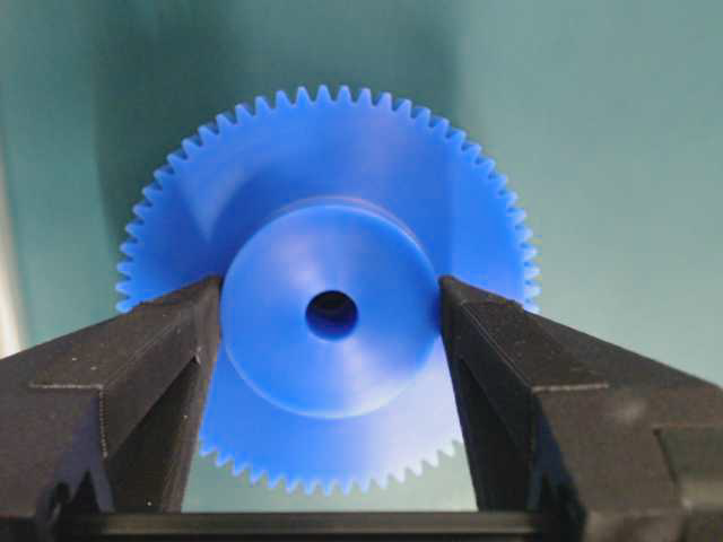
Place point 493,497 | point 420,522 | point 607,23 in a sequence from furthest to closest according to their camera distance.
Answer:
point 607,23 → point 493,497 → point 420,522

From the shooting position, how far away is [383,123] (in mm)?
162

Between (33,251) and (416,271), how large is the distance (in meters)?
0.105

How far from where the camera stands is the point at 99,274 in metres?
0.192

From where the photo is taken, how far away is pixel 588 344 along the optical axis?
11.5cm

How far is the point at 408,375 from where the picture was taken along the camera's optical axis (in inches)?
6.39

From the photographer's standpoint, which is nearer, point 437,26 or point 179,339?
point 179,339

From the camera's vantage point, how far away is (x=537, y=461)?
95 mm

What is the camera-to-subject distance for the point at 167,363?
126 millimetres

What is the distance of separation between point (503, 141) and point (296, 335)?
79 millimetres

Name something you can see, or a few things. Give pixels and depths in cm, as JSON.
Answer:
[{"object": "small gear", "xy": [329, 169], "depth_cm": 16.3}]

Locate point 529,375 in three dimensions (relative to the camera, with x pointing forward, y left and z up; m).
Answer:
(0.106, -0.027, -0.016)

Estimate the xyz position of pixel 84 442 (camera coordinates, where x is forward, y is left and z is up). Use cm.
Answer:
(9.2, 3.4, -2.3)

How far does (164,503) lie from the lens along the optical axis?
0.126 meters

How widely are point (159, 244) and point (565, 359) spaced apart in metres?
0.099

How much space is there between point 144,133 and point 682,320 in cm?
15.6

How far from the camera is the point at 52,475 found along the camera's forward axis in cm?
8.4

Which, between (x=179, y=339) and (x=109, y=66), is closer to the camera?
(x=179, y=339)
